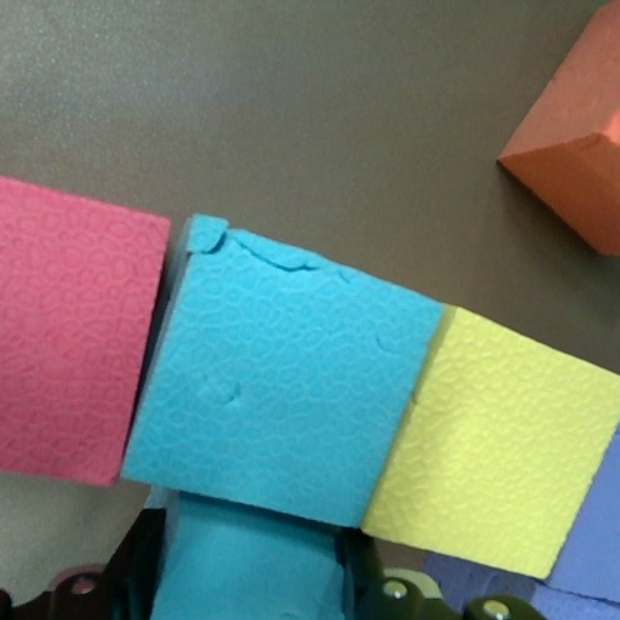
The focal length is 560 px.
- What's the actual width across the blue block at (290,353)? Measure in meters.
- Around 0.058 meters across.
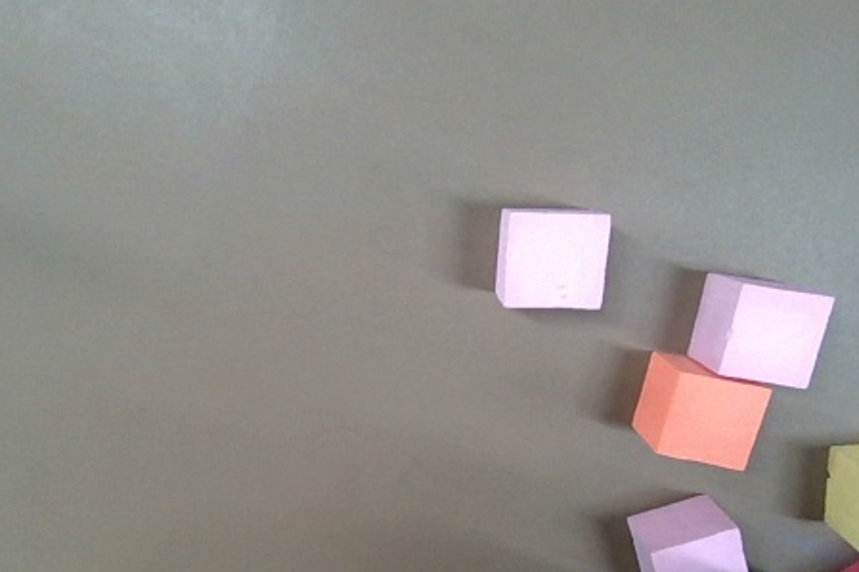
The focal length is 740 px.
- What's the actual width across the orange block at (701,416)? Measure in meters.
- Around 0.080 meters across.
